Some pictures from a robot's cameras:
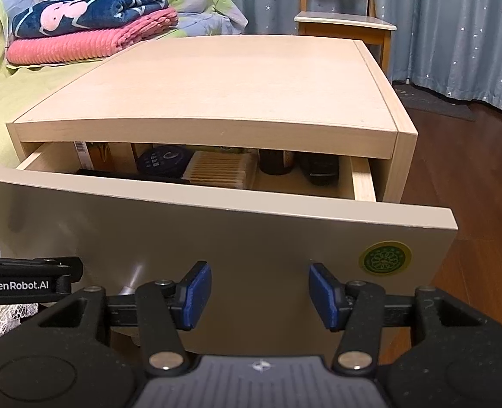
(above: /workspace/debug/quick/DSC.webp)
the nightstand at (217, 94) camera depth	262 mm
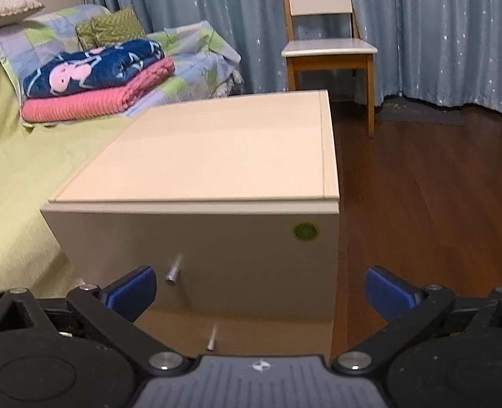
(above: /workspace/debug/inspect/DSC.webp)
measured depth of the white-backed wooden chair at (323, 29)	1489 mm
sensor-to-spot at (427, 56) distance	1420 mm
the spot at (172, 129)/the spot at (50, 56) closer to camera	the spot at (172, 129)
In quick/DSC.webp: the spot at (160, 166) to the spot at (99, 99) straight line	112 mm
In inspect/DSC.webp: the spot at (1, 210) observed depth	544 mm
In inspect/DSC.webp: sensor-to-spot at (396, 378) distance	49 mm
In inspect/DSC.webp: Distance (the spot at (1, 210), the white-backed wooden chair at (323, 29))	1603 mm
